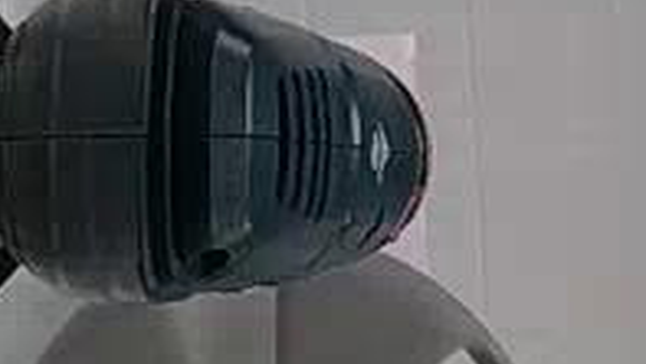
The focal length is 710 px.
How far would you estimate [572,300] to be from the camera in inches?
42.88

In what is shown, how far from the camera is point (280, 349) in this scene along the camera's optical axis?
1.167 feet

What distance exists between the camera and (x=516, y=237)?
3.495 ft

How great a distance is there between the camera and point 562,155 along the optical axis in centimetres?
106.0

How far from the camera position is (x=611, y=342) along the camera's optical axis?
110.6 centimetres

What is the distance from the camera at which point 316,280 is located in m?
0.351

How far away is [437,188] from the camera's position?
103.9cm

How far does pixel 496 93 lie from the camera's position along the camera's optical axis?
103.5cm

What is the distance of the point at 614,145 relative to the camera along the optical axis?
1.070 m

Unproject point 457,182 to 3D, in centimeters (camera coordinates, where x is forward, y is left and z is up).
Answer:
(104.2, -19.7, 0.1)

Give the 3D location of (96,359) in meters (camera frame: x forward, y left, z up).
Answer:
(0.356, 0.113, -0.088)

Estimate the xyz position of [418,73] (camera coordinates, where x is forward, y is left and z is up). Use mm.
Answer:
(1015, -137, 156)
